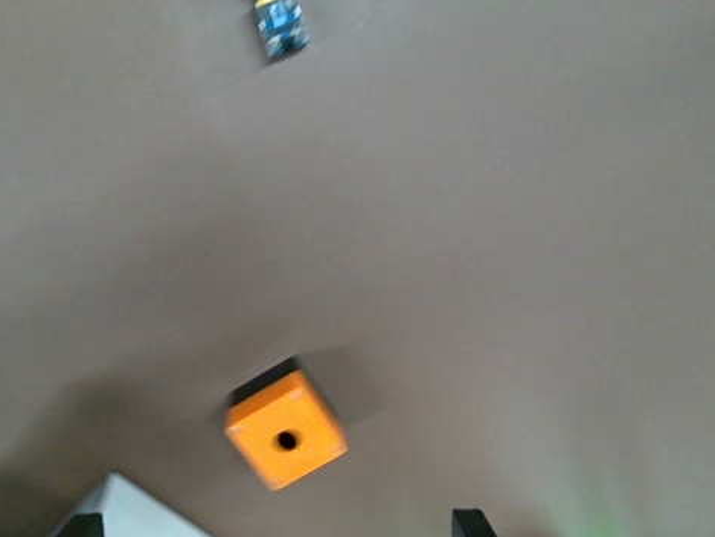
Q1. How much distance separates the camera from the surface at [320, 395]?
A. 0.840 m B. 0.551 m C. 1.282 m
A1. B

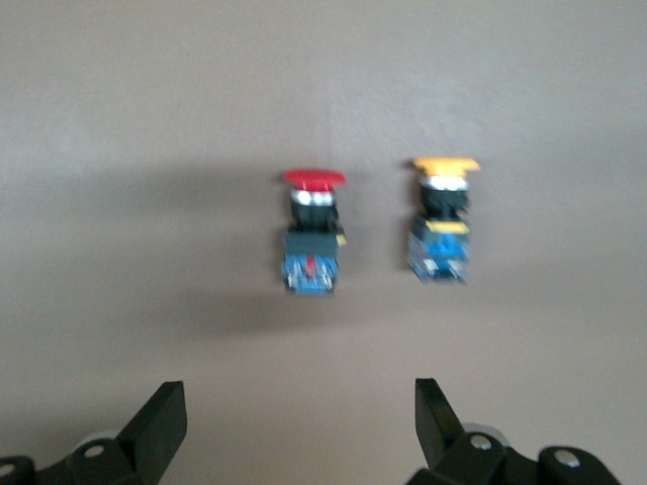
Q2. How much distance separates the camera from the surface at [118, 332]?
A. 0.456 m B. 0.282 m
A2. B

